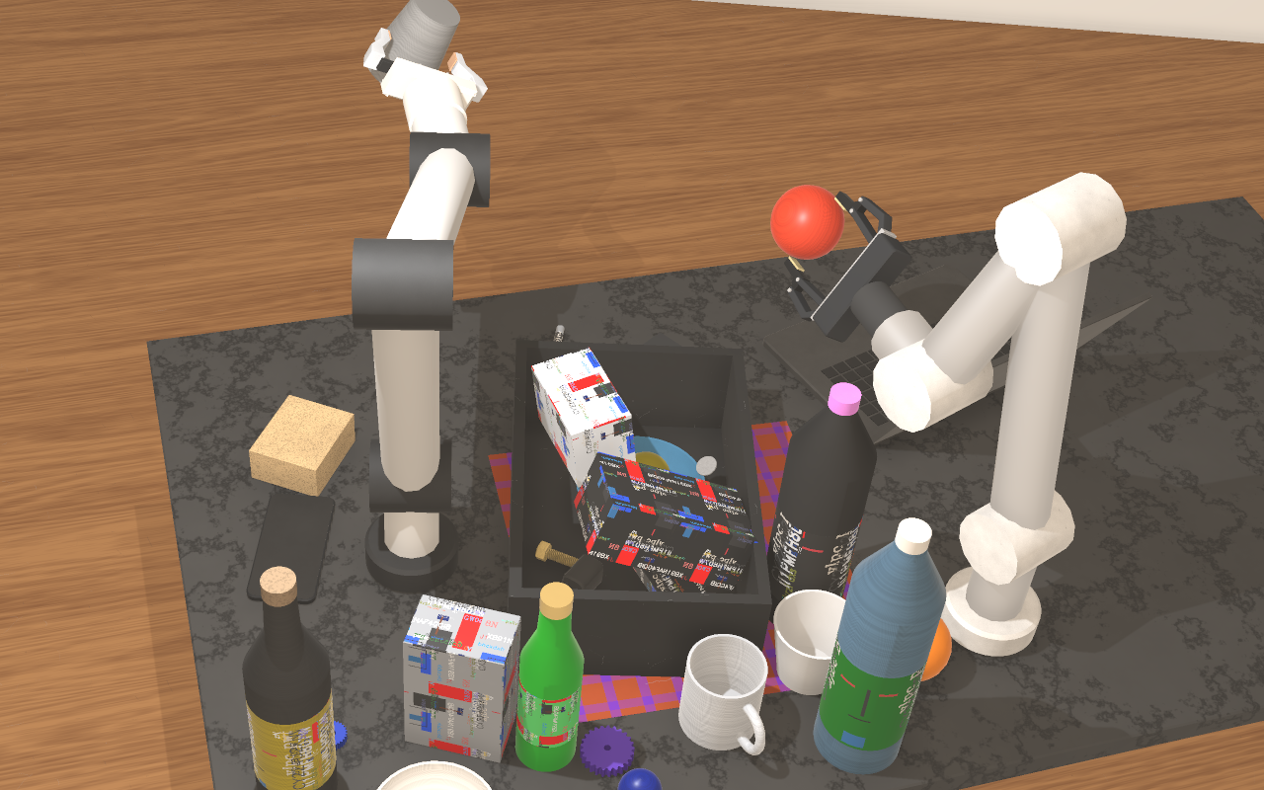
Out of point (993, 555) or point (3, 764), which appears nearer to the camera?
point (993, 555)

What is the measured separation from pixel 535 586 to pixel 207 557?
0.353 m

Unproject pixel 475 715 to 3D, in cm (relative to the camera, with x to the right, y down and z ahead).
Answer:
(-14.9, 30.5, 164.0)

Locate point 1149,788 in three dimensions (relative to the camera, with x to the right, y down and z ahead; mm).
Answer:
(800, 608, 2659)

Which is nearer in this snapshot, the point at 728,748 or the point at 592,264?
the point at 728,748

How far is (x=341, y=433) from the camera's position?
1937mm

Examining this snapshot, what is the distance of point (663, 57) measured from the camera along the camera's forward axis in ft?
13.378

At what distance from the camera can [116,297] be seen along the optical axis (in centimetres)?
330.1

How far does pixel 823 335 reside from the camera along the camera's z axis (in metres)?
2.175

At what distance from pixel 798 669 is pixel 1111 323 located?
24.99 inches

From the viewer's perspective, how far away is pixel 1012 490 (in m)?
1.705

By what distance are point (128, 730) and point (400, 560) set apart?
3.227 feet

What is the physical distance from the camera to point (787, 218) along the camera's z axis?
1.828 metres

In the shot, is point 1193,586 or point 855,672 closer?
point 855,672

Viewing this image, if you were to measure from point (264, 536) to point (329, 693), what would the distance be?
1.199ft

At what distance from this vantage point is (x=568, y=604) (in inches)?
60.56

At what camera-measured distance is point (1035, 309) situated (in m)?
1.583

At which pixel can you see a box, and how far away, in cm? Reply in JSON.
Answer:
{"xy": [582, 411], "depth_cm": 181.2}
